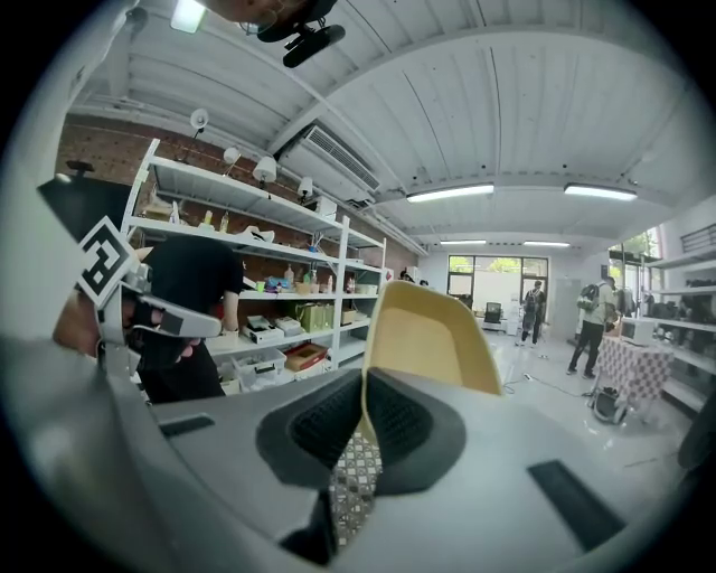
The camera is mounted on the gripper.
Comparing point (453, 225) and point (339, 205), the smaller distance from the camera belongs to point (339, 205).
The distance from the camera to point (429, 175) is 2.3 m.
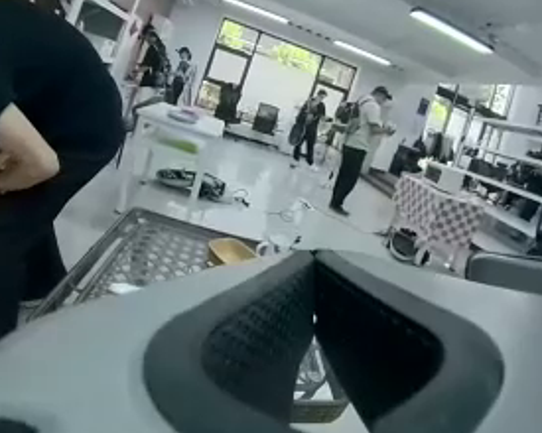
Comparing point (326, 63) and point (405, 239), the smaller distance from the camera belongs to point (405, 239).
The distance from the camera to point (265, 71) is 4.6 m.
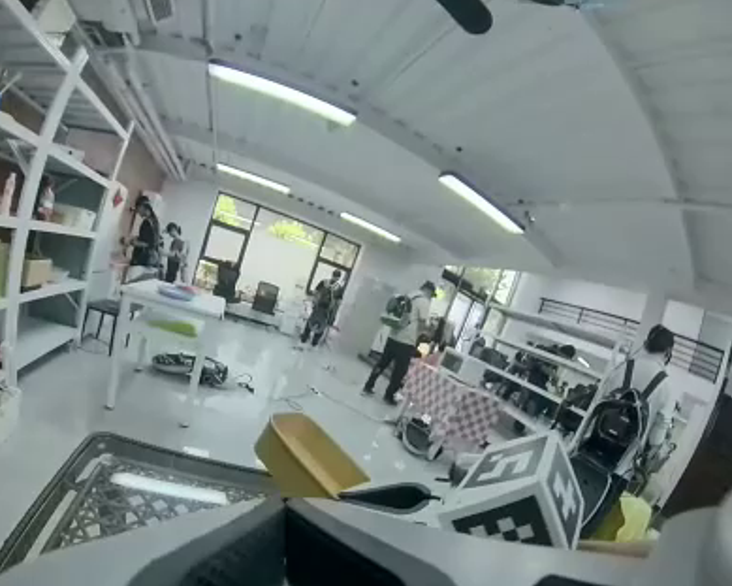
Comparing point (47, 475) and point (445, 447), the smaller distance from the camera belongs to point (47, 475).
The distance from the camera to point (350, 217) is 5.1 m.
